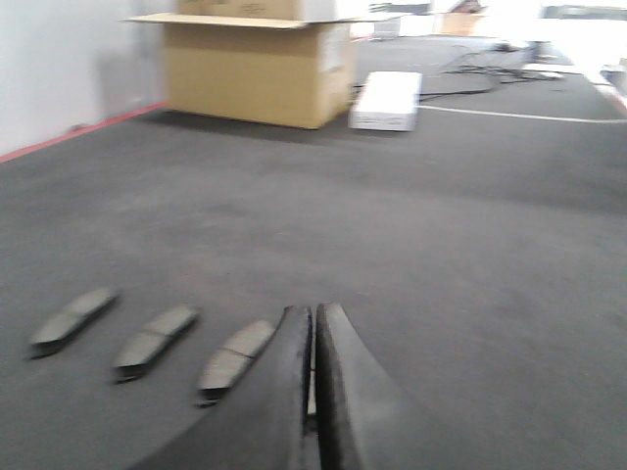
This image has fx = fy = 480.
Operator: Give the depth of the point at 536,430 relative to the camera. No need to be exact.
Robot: 40 centimeters, roughly.
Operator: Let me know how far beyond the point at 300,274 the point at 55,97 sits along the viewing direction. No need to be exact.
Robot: The point at 55,97 is farther by 53 centimeters.
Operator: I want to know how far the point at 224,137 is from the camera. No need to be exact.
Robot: Depth: 114 centimeters.
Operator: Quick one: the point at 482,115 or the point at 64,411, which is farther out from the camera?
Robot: That would be the point at 482,115.
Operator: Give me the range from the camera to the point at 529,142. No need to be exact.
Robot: The point at 529,142 sits about 111 centimeters away.
